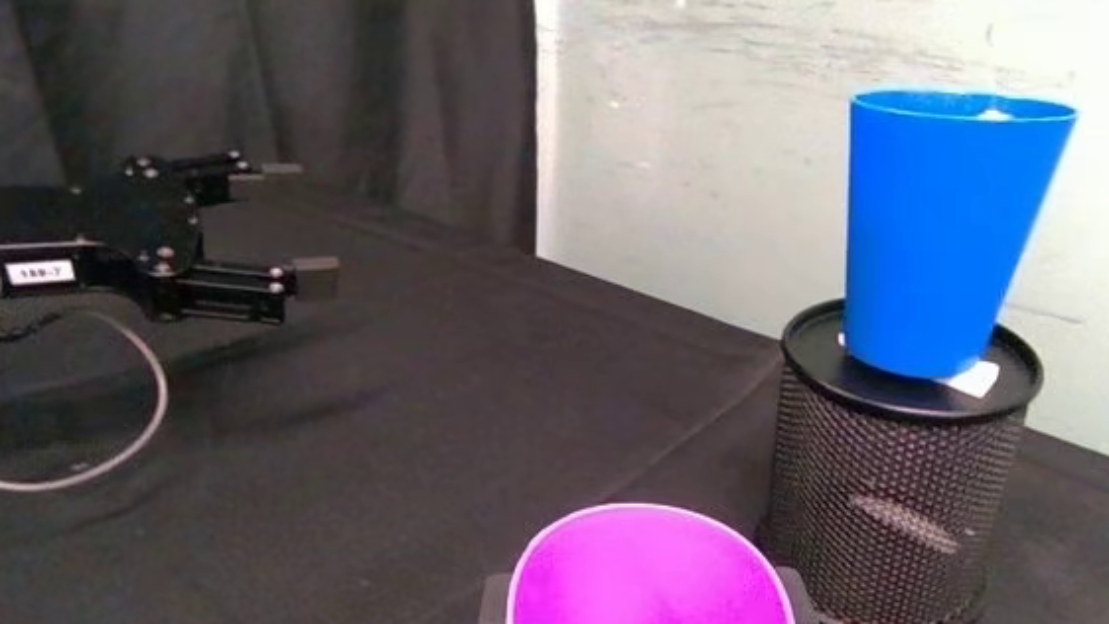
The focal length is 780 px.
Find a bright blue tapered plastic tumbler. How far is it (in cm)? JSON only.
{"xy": [952, 170], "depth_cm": 21.0}
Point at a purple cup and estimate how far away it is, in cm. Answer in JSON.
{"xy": [650, 619], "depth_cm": 16.9}
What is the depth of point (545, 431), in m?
0.40
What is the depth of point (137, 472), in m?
0.36
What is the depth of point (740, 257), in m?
0.85
